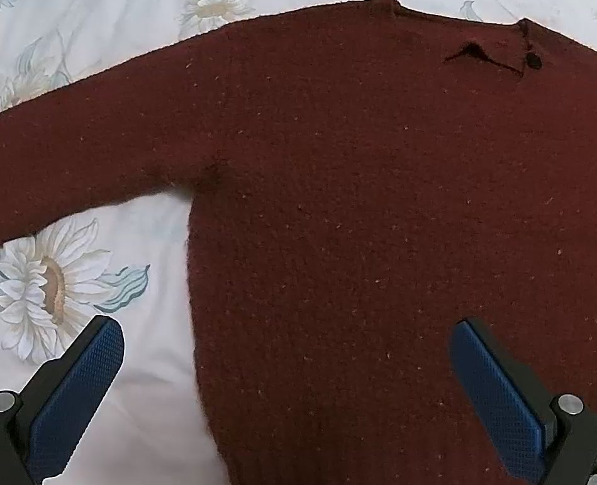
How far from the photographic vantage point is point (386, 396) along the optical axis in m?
0.231

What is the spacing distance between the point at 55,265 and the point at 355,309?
0.236 metres

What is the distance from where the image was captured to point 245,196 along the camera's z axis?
27.7cm

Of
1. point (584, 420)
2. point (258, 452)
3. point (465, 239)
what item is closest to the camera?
point (584, 420)

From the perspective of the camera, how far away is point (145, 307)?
10.26 inches

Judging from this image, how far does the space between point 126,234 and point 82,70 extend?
215 mm

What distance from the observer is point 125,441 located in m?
0.229

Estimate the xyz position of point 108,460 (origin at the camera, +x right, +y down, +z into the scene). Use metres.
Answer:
(-0.135, 0.163, 0.223)

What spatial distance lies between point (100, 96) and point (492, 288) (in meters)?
0.374

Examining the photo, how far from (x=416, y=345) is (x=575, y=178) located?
0.208 meters

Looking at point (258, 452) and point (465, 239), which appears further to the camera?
point (465, 239)

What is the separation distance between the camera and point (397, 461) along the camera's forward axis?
21.5 cm

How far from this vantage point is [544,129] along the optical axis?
0.291 meters

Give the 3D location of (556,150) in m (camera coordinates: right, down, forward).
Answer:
(0.234, -0.076, 0.284)

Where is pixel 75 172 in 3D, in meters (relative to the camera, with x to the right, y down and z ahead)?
(-0.191, -0.057, 0.288)

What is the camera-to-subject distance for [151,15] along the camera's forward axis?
1.210ft

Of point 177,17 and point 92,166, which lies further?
point 177,17

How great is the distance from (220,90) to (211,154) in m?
0.065

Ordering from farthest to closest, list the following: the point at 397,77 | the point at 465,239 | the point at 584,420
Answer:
the point at 397,77 > the point at 465,239 > the point at 584,420

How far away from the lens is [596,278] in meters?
0.246

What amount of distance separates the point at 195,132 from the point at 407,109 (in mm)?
176

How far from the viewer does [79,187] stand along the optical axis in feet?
0.931

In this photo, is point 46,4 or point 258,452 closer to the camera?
point 258,452
